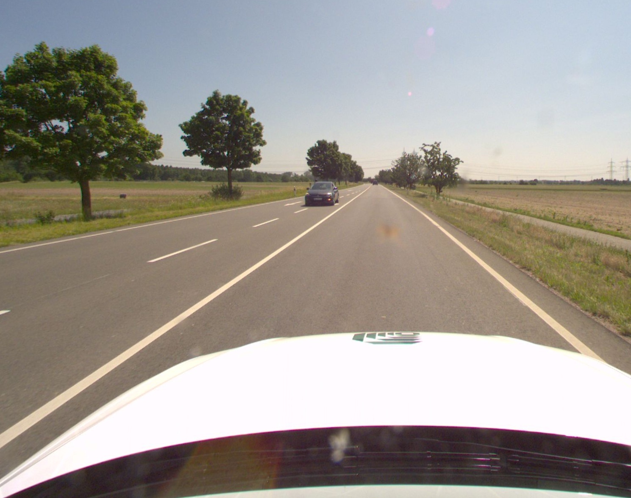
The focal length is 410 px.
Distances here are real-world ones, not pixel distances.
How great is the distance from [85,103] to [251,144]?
17.8m

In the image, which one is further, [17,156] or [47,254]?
[17,156]

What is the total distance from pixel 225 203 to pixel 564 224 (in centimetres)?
2219

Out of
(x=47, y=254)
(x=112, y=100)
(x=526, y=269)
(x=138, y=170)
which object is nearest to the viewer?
(x=526, y=269)

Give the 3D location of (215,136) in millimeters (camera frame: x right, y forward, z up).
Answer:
(-7336, 31374, 8346)

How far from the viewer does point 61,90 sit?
1651 centimetres

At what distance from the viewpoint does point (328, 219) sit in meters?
16.5

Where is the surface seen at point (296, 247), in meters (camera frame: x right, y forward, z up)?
(-0.37, 9.82, 0.06)

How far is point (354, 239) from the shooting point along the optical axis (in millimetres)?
10800

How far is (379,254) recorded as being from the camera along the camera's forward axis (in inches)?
332

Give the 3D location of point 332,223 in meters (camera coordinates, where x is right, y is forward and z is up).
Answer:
(0.69, 15.06, 0.93)

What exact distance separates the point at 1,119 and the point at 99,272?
12.3 m

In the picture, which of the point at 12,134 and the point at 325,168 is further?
the point at 325,168

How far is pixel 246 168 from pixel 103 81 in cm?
1600

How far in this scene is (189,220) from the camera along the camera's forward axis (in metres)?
17.6

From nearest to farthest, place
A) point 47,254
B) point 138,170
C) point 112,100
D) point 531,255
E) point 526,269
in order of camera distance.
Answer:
1. point 526,269
2. point 531,255
3. point 47,254
4. point 112,100
5. point 138,170

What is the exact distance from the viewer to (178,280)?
22.7 feet

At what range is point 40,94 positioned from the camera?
16449 mm

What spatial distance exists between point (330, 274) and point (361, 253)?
1891mm

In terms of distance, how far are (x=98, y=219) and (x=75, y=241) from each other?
224 inches

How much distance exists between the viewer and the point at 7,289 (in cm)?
689

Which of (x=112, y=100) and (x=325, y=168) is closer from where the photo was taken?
(x=112, y=100)

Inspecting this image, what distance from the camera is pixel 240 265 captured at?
25.9 ft
